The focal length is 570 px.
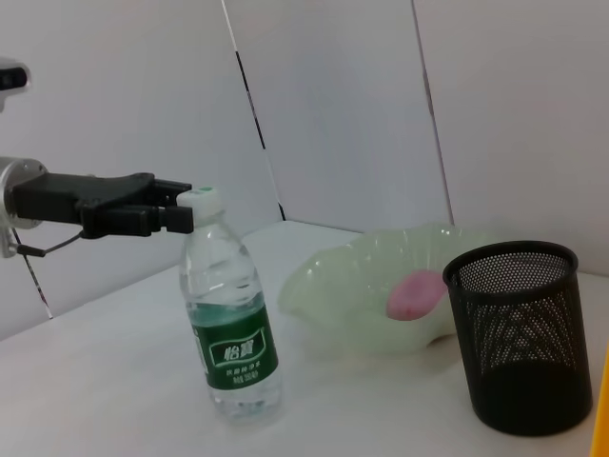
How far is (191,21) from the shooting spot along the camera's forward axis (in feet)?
2.896

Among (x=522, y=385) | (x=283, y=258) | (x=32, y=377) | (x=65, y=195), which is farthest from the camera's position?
(x=283, y=258)

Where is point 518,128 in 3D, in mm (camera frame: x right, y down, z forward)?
(197, -97, 551)

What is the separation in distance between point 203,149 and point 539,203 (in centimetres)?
53.6

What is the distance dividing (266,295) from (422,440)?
337mm

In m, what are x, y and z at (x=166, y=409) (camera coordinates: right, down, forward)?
(-0.125, 0.156, 0.501)

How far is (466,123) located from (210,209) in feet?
1.032

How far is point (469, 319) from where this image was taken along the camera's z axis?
357 mm

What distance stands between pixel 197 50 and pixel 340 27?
0.287 meters

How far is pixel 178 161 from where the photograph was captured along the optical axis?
897 mm

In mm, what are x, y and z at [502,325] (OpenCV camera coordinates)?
(114, 57, 344)

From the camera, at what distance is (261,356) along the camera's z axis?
428 millimetres

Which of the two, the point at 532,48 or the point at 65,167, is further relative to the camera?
the point at 65,167

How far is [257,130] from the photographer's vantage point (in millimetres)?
961

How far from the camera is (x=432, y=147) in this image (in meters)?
0.651

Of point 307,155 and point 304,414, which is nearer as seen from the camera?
point 304,414

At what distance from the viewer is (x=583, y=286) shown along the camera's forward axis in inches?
20.84

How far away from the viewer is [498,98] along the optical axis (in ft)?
1.826

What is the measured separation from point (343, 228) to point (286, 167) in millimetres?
149

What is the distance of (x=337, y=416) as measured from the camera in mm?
430

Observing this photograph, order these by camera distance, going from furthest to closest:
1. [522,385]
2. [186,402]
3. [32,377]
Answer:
1. [32,377]
2. [186,402]
3. [522,385]

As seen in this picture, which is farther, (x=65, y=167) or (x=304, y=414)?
(x=65, y=167)

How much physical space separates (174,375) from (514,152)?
0.393 m
